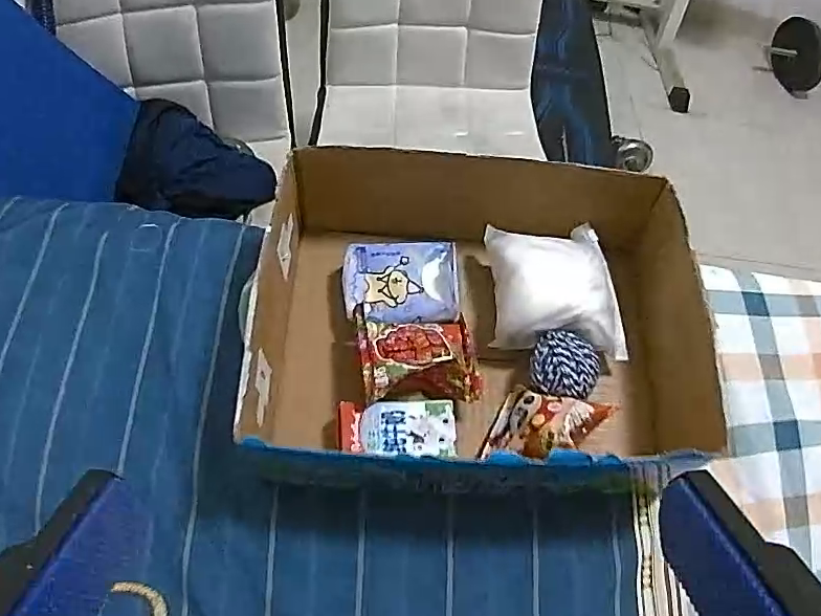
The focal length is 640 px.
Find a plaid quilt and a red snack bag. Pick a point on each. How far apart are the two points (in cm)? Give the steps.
Plaid quilt: pixel (817, 465), depth ≈ 49.3 cm
Red snack bag: pixel (409, 357), depth ≈ 49.2 cm
Gap across the image ≈ 40.3 cm
Depth gap = 49.3 − 49.2 = 0.1 cm
Distance = √(gap across the image² + depth gap²) = √(40.3² + 0.1²) = 40.3 cm
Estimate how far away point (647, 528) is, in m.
0.469
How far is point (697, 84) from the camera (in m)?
1.968
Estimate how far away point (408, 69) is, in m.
1.169
